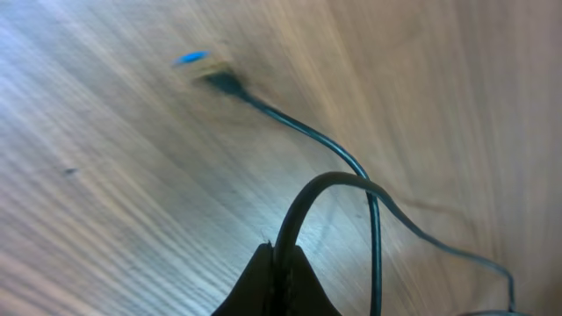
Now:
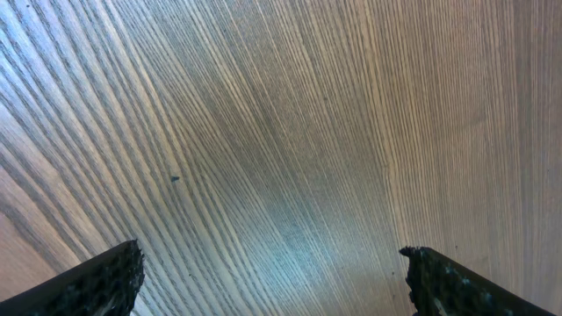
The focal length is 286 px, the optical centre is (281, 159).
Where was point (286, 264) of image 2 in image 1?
[238, 234]
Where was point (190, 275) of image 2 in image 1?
[132, 268]
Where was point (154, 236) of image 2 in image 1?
[72, 239]
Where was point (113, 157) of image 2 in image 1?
out of view
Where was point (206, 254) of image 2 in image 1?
[142, 243]
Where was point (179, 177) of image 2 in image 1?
[76, 169]
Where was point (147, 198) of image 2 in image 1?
[45, 200]
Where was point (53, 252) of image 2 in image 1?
out of view
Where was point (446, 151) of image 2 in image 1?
[386, 76]
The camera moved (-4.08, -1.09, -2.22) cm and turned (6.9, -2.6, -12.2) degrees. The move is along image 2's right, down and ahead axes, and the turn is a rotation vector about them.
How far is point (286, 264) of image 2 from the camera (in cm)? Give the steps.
Match in image 1: (238, 234)
Lens distortion: small
With the camera's turn undone = (238, 234) rotated by (-6.9, 2.6, 12.2) degrees = (231, 261)
Shift in x = 231 - 286 = -55 px
Pixels from centre = 231 - 281 = -50 px
Depth = (focal length * move right - pixels from centre * move ahead) / shift = (286 * (-4.08) - (-50) * (-2.22)) / (-55) = (-1166.88 - 111) / (-55) = -1277.88 / (-55) = 23.2 cm
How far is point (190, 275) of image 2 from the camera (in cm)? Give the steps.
Match in image 1: (132, 268)
Lens distortion: small
With the camera's turn undone = (132, 268) rotated by (-6.9, 2.6, 12.2) degrees = (118, 272)
Shift in x = 118 - 190 = -72 px
Pixels from centre = 118 - 281 = -163 px
Depth = (focal length * move right - pixels from centre * move ahead) / shift = (286 * (-4.08) - (-163) * (-2.22)) / (-72) = (-1166.88 - 361.86) / (-72) = -1528.74 / (-72) = 21.2 cm
